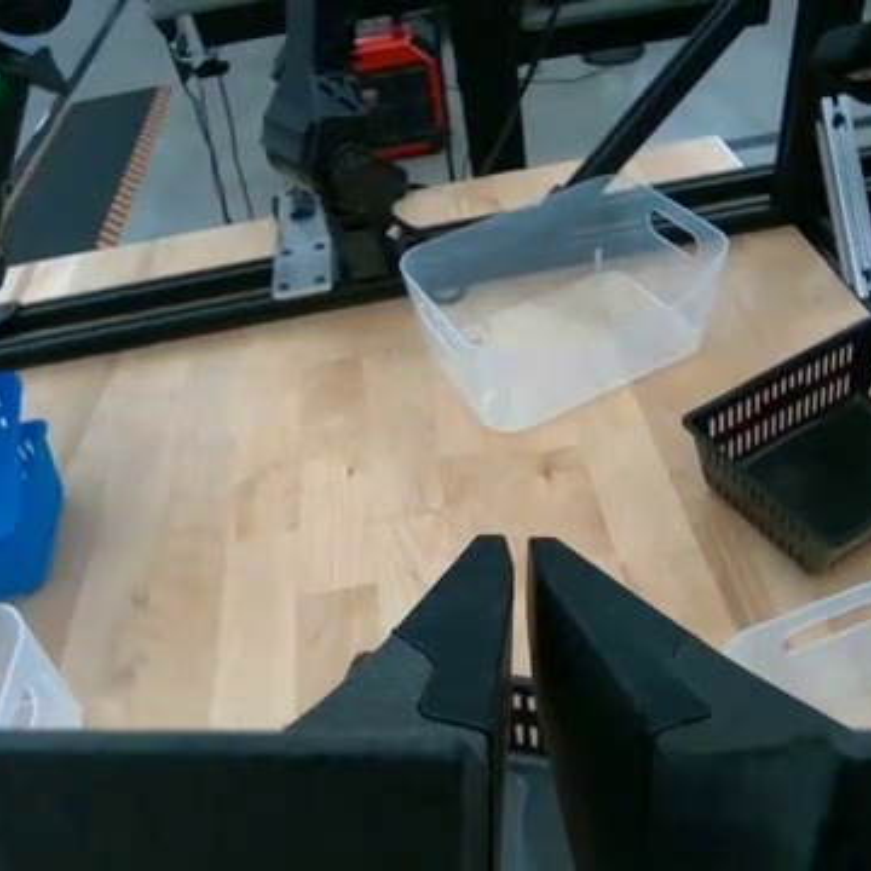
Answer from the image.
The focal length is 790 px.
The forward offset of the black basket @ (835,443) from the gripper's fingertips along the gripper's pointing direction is 35.5 cm.
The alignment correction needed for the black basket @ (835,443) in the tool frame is 22.7 cm to the right and 10.9 cm down.
